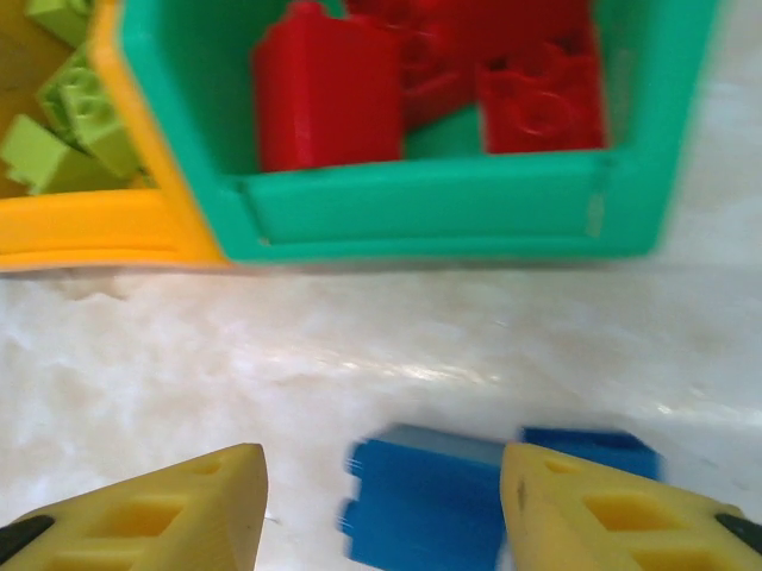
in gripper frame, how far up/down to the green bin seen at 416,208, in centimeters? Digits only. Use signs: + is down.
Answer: -3.9
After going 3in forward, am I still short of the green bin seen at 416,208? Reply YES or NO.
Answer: NO
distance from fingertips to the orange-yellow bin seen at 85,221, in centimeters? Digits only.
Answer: 13.2
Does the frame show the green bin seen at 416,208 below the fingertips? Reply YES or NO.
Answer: NO
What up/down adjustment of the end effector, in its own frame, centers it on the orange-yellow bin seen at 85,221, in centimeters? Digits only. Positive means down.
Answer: -2.5
